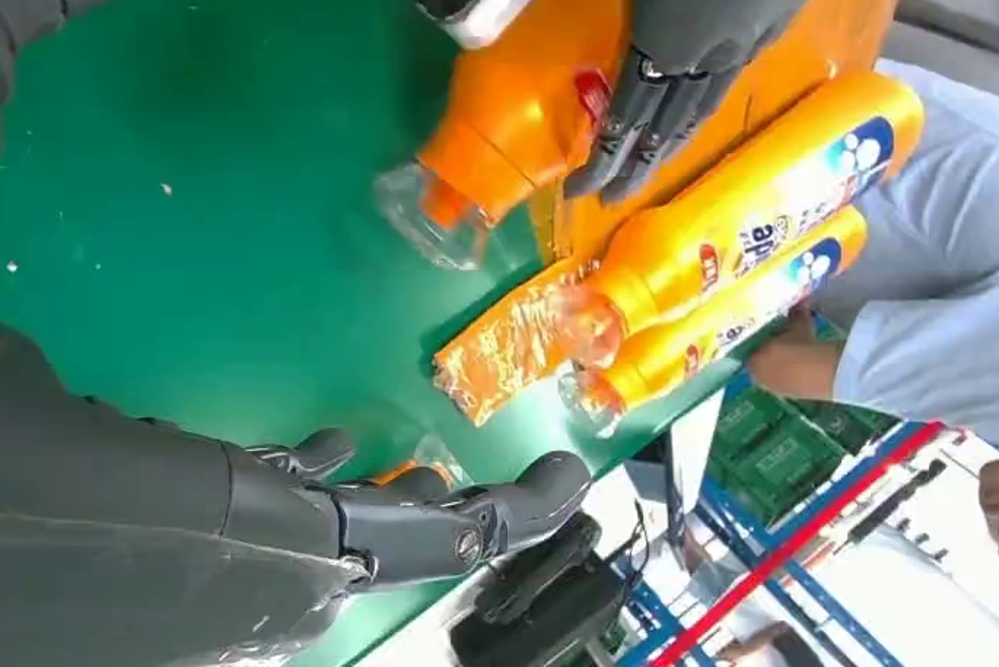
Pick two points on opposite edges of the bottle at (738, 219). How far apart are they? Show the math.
Real span: about 7.5 cm
Edges: (707, 174), (766, 260)
Span in the image = sqrt((766 - 707)^2 + (260 - 174)^2) = 104 px
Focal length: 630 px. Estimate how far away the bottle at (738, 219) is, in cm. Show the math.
Distance from the camera = focal length * real span / span in the image = 630 * 7.5 / 104 = 45.4 cm
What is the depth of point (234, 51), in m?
0.243
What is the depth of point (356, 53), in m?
0.271
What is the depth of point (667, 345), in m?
0.503
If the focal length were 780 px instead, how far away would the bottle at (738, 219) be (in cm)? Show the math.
Distance from the camera = focal length * real span / span in the image = 780 * 7.5 / 104 = 56.2 cm
